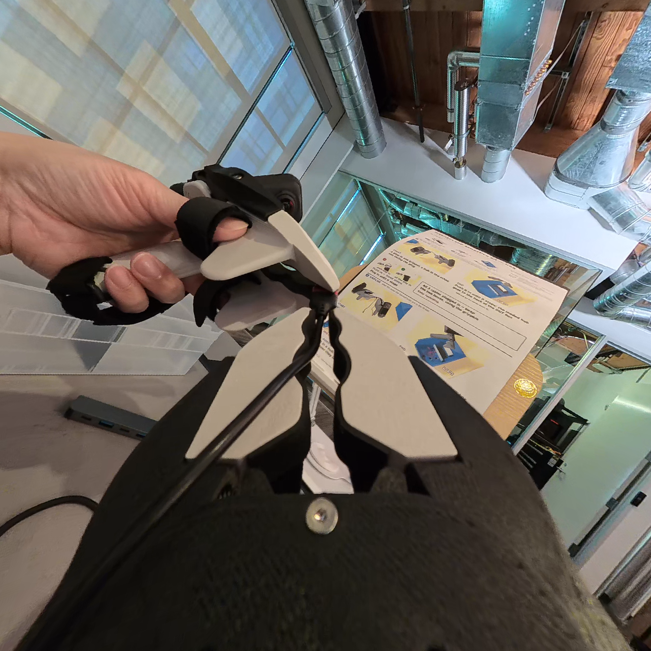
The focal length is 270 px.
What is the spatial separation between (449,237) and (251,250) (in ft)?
1.895

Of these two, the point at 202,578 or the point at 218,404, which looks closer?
the point at 202,578

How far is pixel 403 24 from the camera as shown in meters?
2.529

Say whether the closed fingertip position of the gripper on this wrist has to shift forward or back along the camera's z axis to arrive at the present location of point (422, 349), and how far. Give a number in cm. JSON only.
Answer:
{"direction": "forward", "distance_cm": 26.3}

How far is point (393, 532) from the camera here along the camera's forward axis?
0.048 m

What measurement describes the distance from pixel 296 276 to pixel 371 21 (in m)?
3.865

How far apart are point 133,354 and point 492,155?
9.971ft

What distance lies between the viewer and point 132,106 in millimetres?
2113

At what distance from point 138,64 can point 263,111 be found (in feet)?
3.730

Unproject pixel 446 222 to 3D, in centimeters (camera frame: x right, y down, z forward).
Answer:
(157.6, -134.2, 356.2)

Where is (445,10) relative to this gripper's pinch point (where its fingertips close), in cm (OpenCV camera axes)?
(85.9, -225.8, 181.5)

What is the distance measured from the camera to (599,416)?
409.7cm

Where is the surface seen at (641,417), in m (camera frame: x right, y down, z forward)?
(3.670, 1.074, 3.174)

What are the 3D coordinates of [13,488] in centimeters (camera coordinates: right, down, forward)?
(-22.0, 11.5, 19.3)

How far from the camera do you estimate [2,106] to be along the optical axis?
1.701 metres

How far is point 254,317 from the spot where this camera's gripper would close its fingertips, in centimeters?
4.7

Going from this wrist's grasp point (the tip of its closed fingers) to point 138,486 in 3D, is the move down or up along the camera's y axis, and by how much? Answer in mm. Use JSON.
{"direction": "down", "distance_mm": 41}

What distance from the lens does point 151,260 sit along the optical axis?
0.501 feet

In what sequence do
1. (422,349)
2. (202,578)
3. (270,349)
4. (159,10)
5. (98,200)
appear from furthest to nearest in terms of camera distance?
(159,10)
(422,349)
(98,200)
(270,349)
(202,578)

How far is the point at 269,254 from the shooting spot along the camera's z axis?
0.145 meters

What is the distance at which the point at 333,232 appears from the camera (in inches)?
185.21

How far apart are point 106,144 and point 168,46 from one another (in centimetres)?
88.1

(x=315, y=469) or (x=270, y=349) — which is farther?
(x=315, y=469)

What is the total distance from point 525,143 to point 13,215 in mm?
3636

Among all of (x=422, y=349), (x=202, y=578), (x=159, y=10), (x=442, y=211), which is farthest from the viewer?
(x=442, y=211)

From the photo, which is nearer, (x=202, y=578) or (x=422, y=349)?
(x=202, y=578)

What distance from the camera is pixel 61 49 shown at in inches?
68.66
